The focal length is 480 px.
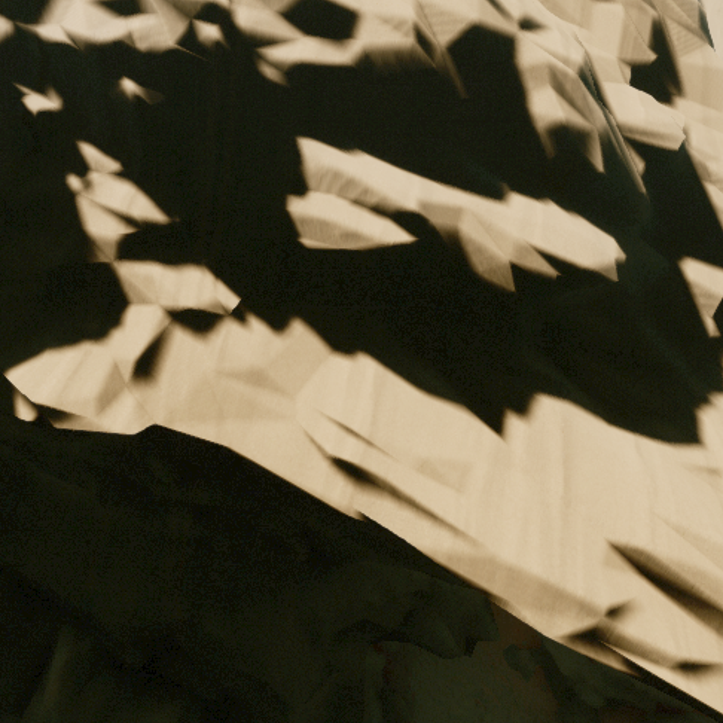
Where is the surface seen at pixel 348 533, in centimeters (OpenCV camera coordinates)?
(-24, 292, 845)

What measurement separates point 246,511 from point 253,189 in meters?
6.05

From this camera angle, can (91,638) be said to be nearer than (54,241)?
No

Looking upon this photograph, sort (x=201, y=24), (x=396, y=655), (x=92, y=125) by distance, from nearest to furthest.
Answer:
(x=201, y=24) → (x=92, y=125) → (x=396, y=655)

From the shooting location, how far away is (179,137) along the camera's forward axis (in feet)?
25.8

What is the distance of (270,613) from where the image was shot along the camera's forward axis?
10.6 meters

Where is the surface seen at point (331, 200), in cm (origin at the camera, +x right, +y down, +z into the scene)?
(-50, -259, 741)

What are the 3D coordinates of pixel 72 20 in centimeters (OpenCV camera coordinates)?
(-465, -549, 710)

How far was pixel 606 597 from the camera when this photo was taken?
23.2 ft

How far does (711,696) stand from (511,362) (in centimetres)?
531

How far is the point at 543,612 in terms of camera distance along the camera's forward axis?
7.16 m

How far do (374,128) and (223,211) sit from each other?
3.02 m

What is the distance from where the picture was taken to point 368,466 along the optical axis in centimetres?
741

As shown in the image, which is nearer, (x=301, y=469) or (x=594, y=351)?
(x=301, y=469)

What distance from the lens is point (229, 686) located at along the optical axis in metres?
10.2

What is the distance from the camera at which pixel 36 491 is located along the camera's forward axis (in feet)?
33.9

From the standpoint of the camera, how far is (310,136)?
7.65m

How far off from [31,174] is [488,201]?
7820 millimetres

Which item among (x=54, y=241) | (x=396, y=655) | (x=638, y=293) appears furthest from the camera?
(x=396, y=655)

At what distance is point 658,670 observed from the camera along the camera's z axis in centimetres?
712

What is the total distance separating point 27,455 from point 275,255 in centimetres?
577

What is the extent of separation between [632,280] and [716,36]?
5595 centimetres

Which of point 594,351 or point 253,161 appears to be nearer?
point 253,161
